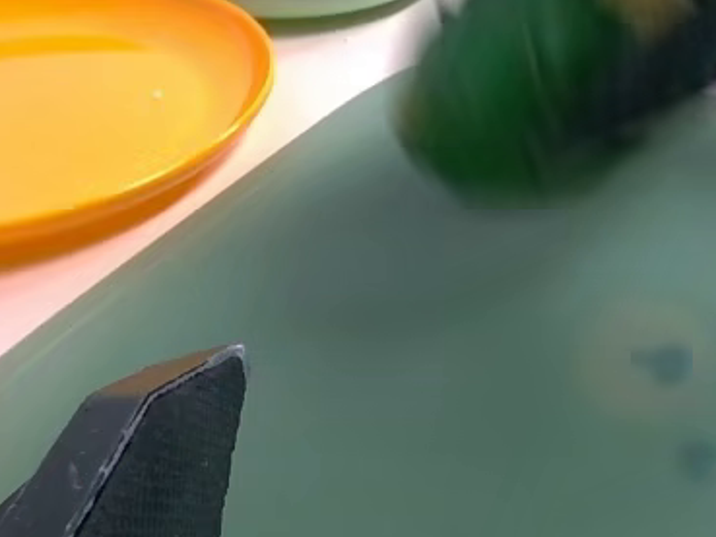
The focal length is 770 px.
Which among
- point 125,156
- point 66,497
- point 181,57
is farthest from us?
point 181,57

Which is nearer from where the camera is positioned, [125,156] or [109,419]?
[109,419]

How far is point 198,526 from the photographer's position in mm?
84

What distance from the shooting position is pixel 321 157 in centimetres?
28.5

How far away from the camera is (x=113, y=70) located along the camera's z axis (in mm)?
343

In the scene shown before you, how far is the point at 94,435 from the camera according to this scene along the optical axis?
72mm

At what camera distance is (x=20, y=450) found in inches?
7.44

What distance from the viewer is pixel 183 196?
10.72 inches

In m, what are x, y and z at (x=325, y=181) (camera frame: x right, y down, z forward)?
(-0.011, -0.030, 0.273)

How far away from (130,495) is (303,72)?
29.4 cm

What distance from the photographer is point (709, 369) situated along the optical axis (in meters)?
0.195

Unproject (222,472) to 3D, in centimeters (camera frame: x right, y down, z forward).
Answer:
(-1.6, 2.4, 9.3)

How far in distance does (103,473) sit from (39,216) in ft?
0.617

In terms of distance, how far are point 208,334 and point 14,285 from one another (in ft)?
0.223

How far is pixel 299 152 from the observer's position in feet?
0.945

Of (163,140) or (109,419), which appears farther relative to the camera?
(163,140)

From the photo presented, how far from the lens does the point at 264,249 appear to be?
0.246 metres

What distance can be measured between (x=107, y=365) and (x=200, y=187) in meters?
0.086

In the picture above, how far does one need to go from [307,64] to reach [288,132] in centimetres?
6.1

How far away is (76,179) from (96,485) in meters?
0.234

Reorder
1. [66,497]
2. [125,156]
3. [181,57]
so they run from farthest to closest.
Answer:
[181,57] > [125,156] > [66,497]

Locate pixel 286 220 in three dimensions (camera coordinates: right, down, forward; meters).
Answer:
(-0.023, -0.016, 0.257)

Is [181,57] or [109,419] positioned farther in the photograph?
[181,57]
